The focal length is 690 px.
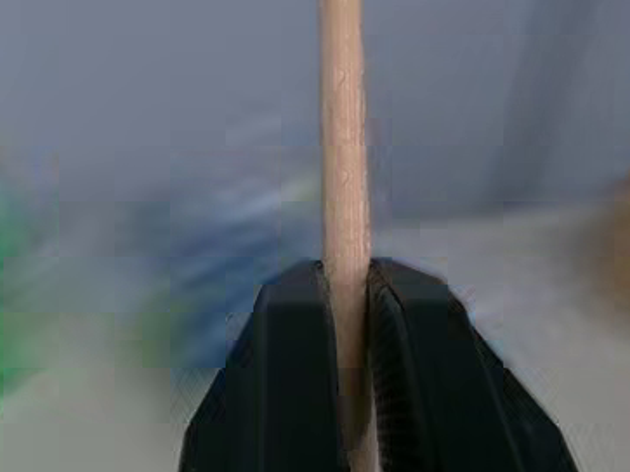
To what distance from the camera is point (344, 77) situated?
0.102 m

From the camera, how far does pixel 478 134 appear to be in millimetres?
838

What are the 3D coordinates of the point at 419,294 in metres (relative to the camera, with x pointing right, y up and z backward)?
(0.012, -0.007, -0.081)

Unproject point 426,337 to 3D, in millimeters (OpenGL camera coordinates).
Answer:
(12, -11, -73)

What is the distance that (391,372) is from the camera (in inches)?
2.96

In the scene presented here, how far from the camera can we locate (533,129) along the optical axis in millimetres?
852

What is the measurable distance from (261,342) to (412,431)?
17mm

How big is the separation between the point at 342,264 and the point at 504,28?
76.8 centimetres

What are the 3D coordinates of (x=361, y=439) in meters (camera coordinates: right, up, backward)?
(0.006, -0.026, -0.088)

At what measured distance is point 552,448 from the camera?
0.065 metres

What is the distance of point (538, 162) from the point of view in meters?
0.874

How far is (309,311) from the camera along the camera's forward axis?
74mm

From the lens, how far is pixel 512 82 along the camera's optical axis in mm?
821

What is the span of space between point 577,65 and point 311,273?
83.1 centimetres

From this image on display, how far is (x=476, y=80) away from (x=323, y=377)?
0.791 metres

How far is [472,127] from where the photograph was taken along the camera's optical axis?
833 millimetres
